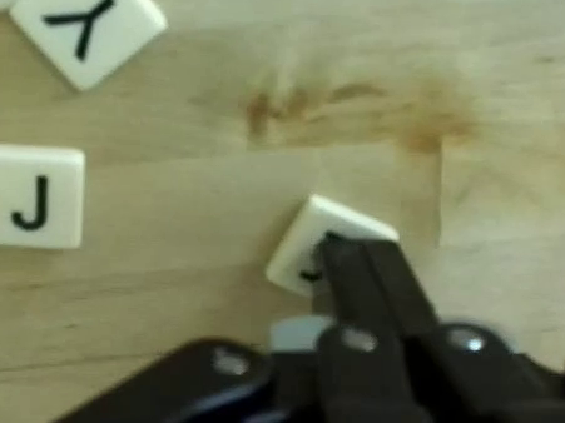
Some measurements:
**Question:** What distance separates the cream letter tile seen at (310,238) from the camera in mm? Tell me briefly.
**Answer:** About 174 mm from the camera.

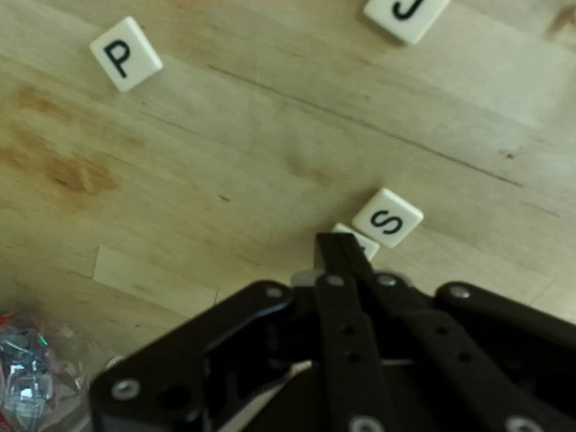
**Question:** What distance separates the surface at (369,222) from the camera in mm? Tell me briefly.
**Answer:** About 166 mm from the camera.

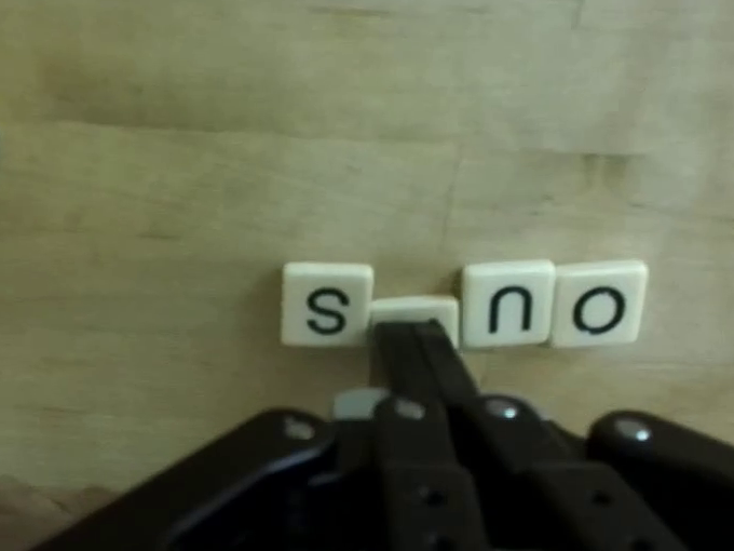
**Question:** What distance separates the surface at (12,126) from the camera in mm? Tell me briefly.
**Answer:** About 145 mm from the camera.

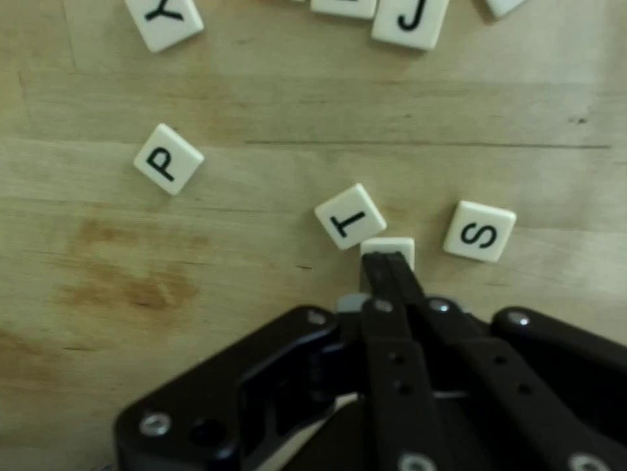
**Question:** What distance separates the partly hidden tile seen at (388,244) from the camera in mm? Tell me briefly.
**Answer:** About 169 mm from the camera.

